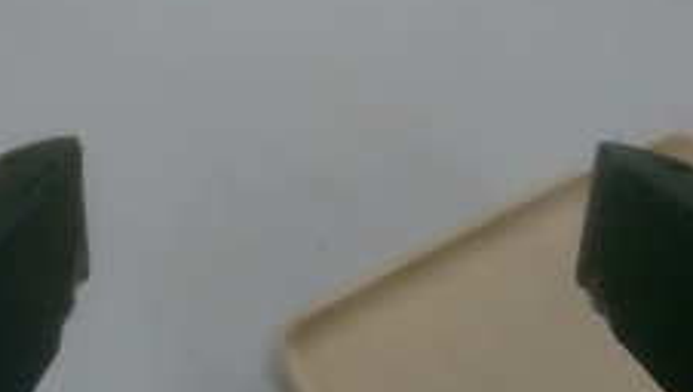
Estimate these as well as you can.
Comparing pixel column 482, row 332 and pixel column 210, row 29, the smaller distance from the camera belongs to pixel column 482, row 332.
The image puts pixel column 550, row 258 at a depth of 0.22 m.
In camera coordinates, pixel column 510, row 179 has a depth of 0.24 m.
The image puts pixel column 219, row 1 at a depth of 0.28 m.
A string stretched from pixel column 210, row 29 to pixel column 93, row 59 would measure 0.05 m.
